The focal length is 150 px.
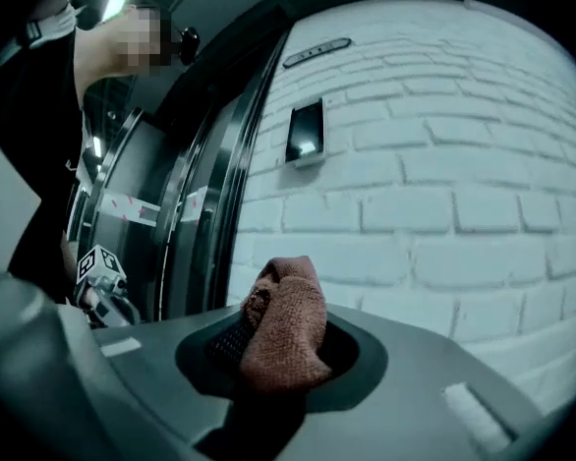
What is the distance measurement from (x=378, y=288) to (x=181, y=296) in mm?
1003

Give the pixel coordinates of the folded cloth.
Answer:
(285,324)

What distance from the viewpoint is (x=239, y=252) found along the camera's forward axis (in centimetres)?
28.3

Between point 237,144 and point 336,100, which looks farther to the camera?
point 237,144

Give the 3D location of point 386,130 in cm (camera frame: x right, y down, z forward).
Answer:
(15.8, -16.0, 18.5)

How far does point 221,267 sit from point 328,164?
26.6 cm

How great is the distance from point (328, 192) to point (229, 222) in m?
0.197

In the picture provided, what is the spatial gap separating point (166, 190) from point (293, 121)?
1.965 m

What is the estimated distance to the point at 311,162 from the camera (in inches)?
8.60

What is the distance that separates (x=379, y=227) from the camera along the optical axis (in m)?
0.172

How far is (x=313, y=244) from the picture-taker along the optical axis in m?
0.213

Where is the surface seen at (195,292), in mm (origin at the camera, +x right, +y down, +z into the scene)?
(-191, 128, 264)

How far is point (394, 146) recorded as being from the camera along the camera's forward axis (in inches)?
6.93

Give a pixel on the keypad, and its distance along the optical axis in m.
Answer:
(305, 132), 0.232 m

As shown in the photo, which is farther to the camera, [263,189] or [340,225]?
[263,189]

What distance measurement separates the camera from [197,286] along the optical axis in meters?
0.264

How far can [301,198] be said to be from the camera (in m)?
0.239

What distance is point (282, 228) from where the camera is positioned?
0.245m
